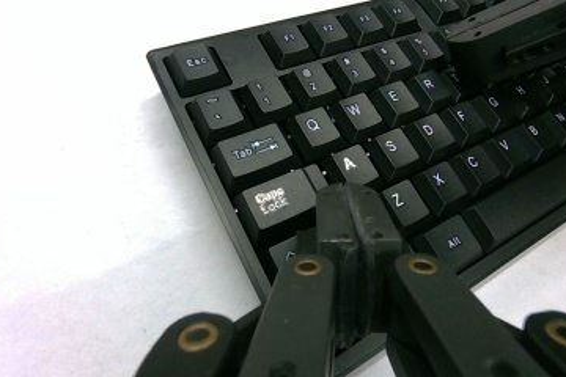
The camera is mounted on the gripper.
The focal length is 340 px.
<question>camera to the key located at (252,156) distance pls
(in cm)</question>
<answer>11.2 cm</answer>
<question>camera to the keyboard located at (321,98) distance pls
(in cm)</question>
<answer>12.9 cm</answer>
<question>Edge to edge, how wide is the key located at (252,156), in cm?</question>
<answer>2.4 cm</answer>
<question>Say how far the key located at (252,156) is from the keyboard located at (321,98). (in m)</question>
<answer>0.037 m</answer>
